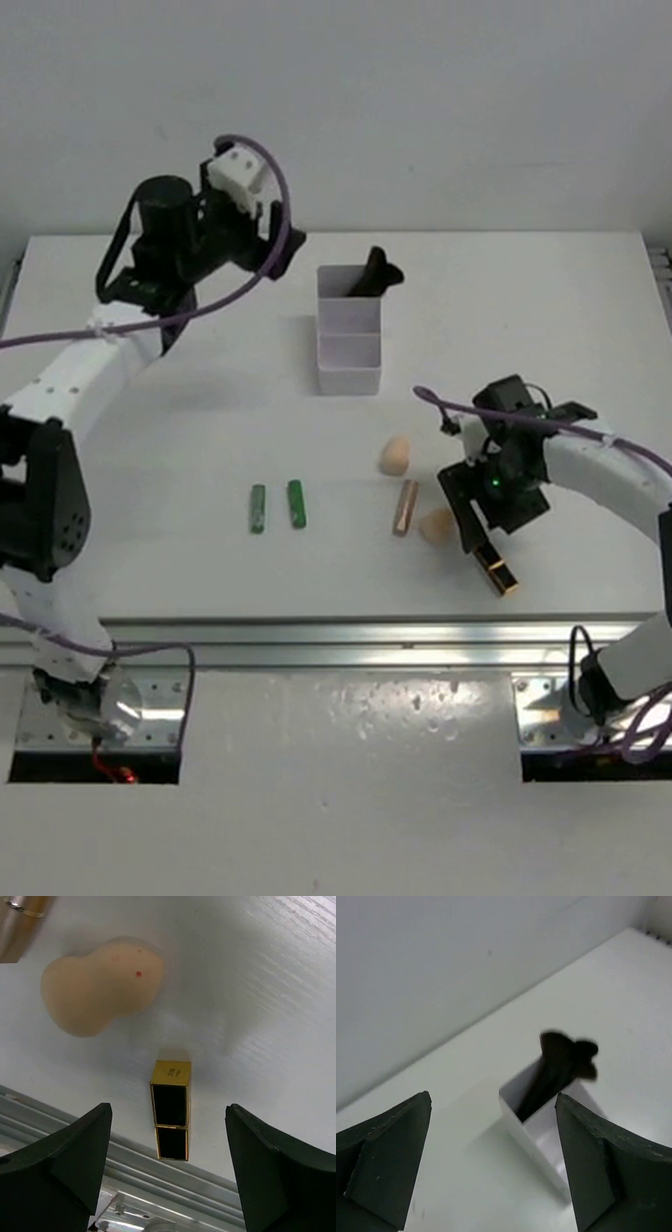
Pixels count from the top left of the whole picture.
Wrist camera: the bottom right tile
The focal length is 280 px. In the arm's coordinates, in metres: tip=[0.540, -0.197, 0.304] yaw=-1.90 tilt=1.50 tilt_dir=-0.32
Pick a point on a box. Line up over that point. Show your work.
Box: at (541, 1138)
Spot straight below the gripper: (521, 1197)
Gap right in the image ~ 0.034 m
Gap up in the image ~ 0.082 m
Image right, in the arm's axes = (cos(yaw), sin(yaw)) = (cos(-1.90), sin(-1.90)) = (-0.323, -0.946)
Image up, in the arm's axes = (-sin(yaw), cos(yaw)) = (0.946, -0.323)
Move = gap right * image right + gap up * image up = 0.034 * (-0.323, -0.946) + 0.082 * (0.946, -0.323) = (0.067, -0.059) m
Target = tip + move = (0.540, -0.197) + (0.067, -0.059) = (0.607, -0.256) m
Distance to move = sqrt(0.067**2 + (-0.059)**2) = 0.089 m
Lined up already (within 0.02 m)? 0.089 >= 0.02, so no
